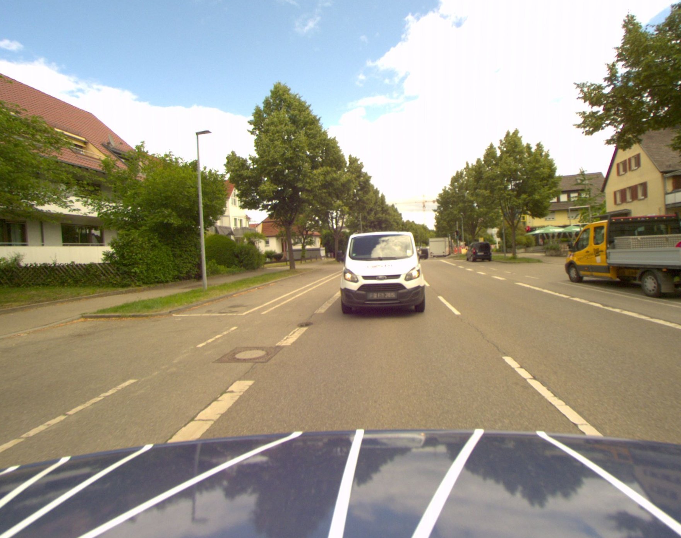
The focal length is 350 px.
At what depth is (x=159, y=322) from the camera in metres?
9.15

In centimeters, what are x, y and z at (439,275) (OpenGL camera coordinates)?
(555, -37, -1922)

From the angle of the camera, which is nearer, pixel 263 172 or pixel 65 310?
pixel 65 310

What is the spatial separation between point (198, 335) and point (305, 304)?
402 cm

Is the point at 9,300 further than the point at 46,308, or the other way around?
the point at 9,300

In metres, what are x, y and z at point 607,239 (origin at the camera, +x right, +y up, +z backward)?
(8.28, 0.91, -10.42)

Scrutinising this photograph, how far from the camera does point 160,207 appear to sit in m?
17.6

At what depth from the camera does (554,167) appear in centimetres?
2591

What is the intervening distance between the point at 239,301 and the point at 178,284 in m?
6.03

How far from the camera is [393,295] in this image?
809 centimetres

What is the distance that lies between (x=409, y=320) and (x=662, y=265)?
20.8 feet

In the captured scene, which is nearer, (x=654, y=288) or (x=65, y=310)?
(x=654, y=288)

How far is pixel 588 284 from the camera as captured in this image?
1295cm

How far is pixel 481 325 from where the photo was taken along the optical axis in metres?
7.31

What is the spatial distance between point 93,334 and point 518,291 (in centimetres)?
1238

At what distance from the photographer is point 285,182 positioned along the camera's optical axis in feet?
73.7

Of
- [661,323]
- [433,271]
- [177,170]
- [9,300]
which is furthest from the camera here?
[433,271]

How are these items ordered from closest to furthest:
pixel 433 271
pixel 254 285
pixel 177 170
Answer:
1. pixel 254 285
2. pixel 177 170
3. pixel 433 271

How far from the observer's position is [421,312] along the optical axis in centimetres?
893

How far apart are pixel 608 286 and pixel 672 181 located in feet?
72.2

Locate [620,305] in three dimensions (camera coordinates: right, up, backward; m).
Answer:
(7.19, -0.94, -8.66)

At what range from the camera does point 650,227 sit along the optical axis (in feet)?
32.7

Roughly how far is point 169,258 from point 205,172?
426 centimetres
